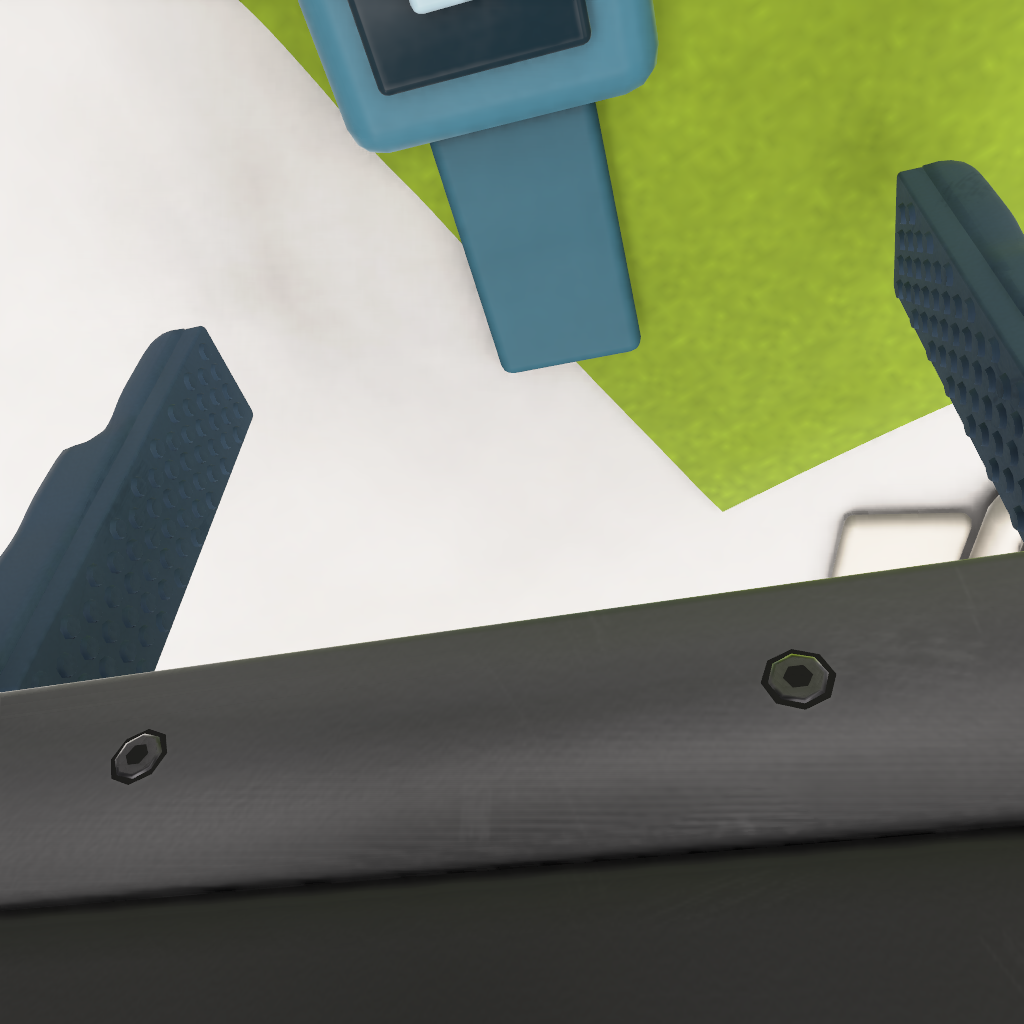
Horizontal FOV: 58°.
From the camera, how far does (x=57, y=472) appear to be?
0.430 ft

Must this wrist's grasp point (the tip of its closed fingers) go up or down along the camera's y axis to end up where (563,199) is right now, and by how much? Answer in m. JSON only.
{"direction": "up", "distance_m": 0.019}

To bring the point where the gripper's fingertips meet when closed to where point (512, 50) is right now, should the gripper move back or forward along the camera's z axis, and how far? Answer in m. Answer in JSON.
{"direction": "back", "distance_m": 0.021}

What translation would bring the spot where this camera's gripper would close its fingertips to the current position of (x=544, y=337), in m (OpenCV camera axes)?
(0.002, 0.000, 0.024)

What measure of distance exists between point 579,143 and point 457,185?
22 mm

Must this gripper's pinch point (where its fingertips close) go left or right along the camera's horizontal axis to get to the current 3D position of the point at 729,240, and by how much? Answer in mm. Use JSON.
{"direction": "right", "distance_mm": 35}

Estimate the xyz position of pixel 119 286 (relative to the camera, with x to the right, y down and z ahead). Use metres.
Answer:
(-0.077, -0.044, 0.180)

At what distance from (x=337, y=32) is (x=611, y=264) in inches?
2.32

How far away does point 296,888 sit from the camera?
2.46 inches

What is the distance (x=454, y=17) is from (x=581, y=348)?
6.5 centimetres

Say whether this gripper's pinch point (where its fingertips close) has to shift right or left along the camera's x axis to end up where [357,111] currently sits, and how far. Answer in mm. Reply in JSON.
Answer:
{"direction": "left", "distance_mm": 28}

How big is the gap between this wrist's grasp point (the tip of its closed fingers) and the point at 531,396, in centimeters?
4.3

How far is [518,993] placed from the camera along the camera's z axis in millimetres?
52

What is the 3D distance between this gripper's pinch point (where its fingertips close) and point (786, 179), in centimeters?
4.9

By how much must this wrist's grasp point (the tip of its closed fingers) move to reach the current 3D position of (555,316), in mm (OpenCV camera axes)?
(4, -3, 21)

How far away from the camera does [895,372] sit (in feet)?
0.599

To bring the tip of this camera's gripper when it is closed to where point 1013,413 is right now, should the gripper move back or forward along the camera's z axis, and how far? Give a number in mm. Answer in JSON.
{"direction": "back", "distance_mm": 50}

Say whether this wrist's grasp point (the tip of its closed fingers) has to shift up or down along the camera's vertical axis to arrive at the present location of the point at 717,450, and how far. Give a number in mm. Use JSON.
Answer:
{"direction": "down", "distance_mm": 20}

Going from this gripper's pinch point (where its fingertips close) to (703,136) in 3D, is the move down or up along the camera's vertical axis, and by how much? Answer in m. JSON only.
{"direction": "up", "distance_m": 0.029}

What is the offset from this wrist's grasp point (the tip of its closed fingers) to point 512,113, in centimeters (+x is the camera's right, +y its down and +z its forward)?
(-0.4, -2.7, -1.1)
